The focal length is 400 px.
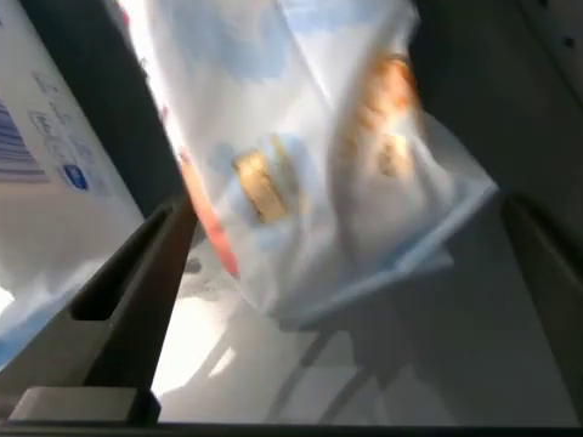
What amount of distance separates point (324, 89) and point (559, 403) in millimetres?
214

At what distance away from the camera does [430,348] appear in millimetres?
200

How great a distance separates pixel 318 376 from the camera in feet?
0.643

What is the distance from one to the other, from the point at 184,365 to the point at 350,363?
0.081 m

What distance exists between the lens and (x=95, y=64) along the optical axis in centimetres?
19.1

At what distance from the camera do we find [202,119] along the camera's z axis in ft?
0.332

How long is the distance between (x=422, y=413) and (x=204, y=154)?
174 mm

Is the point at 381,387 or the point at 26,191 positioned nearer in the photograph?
the point at 26,191

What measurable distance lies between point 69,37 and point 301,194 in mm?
159

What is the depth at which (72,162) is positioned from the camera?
0.135 m

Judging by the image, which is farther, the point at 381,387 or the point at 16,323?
the point at 381,387

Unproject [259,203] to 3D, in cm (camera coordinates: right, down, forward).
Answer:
(-0.8, -0.4, 10.5)

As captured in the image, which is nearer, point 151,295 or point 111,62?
point 151,295

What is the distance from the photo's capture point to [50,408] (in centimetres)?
6.5

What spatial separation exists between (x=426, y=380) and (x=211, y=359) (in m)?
0.109

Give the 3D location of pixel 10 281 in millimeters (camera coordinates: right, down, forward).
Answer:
(-65, 15, 96)

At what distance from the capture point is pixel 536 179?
0.675ft

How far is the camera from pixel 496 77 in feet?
0.673

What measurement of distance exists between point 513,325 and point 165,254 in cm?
18.5

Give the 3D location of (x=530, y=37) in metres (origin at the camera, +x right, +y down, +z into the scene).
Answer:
(0.129, -0.098, 0.205)

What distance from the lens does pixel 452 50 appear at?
20.5cm
